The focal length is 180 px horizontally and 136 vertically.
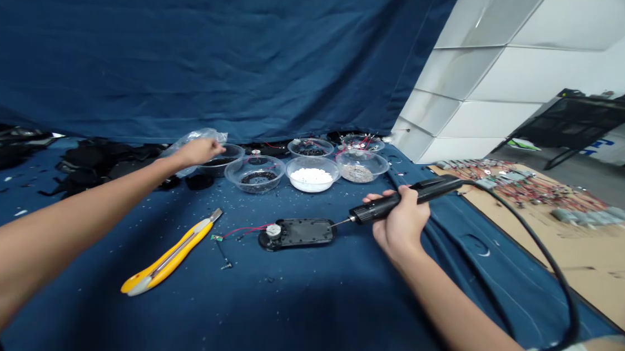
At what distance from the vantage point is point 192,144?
0.35m

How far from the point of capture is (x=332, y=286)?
0.28 m

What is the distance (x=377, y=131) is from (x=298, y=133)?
0.29m

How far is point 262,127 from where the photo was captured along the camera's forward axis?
51.9cm

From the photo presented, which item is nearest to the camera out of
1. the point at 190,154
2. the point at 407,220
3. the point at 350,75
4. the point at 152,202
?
the point at 407,220

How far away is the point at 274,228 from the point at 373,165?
42.1 cm

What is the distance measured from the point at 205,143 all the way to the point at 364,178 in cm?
41.0

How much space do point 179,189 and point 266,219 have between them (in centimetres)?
23.9

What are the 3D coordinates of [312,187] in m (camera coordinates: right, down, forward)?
(0.000, 0.038, 0.431)

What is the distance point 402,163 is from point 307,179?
1.099 feet

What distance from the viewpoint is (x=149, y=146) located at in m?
0.53

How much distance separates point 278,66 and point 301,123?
0.20 m

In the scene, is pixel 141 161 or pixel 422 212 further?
pixel 141 161

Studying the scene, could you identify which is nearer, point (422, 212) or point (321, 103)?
point (422, 212)

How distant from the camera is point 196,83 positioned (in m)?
0.42

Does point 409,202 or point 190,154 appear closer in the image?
point 409,202

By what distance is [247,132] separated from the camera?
20.87 inches

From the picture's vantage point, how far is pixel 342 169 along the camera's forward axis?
1.684 ft

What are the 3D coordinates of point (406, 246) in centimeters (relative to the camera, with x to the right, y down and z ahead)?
(11.9, 11.9, 23.4)

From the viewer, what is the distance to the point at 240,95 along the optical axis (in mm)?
451

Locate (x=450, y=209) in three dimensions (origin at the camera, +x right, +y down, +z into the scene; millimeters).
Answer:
(323, 104, 429)

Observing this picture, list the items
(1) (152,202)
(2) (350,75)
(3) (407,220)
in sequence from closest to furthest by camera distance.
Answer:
(3) (407,220) < (1) (152,202) < (2) (350,75)

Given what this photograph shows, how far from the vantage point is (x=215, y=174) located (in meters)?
0.46
